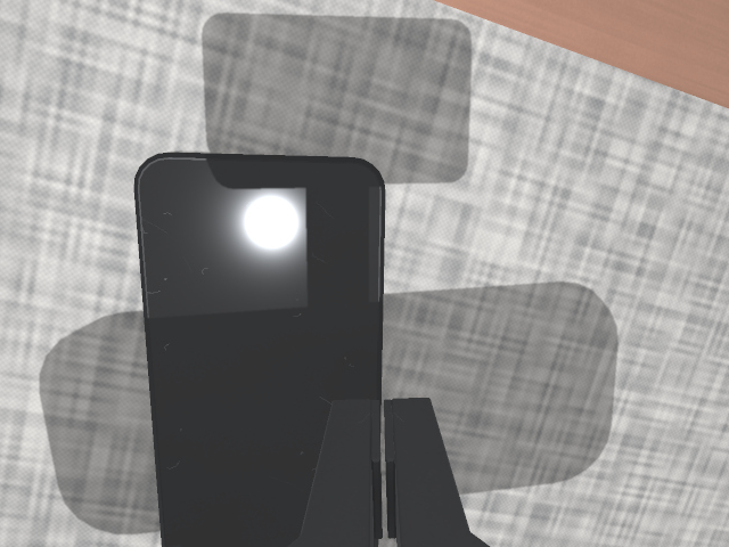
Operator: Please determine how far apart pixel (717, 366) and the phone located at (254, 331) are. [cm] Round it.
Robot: About 17 centimeters apart.
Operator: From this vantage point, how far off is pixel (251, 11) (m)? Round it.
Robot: Close to 0.13 meters.
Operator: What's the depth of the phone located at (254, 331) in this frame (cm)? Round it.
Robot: Roughly 14 centimeters from the viewpoint.
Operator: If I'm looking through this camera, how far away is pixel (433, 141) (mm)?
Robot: 148 millimeters or so.
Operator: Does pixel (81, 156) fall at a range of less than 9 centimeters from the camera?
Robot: No
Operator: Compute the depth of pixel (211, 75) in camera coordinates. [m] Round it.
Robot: About 0.14 meters from the camera.
